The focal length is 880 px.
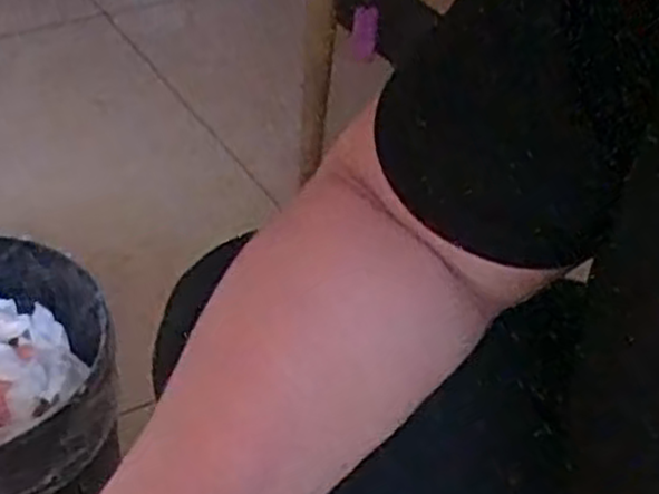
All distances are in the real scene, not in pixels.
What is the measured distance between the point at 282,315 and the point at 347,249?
0.04 meters

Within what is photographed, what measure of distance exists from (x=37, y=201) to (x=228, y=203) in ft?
0.95

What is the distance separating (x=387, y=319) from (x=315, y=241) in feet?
0.14

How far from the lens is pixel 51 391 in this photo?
627 mm

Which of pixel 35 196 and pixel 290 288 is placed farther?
pixel 35 196

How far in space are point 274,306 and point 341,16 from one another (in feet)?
2.44

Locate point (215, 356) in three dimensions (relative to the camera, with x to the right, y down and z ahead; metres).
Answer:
(-0.041, 0.040, 0.317)

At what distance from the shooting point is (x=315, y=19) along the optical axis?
0.99m

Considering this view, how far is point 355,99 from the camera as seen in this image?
110.6 cm

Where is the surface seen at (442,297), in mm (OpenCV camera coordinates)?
(44, 20, 351)

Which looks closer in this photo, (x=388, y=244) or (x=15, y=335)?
(x=388, y=244)

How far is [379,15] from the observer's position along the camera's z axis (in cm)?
102.8

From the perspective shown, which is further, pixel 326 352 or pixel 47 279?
pixel 47 279

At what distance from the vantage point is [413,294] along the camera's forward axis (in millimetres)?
343

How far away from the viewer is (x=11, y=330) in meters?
0.71

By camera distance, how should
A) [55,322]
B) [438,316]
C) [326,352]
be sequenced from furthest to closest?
[55,322], [438,316], [326,352]

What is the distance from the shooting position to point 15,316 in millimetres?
716

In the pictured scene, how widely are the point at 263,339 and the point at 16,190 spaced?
3.450 feet

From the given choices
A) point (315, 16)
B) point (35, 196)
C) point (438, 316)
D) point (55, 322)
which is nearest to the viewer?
point (438, 316)

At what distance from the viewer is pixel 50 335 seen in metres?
0.70

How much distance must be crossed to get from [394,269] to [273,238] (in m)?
0.05

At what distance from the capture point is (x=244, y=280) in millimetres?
343

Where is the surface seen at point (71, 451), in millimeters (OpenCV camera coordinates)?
(-179, 142, 600)
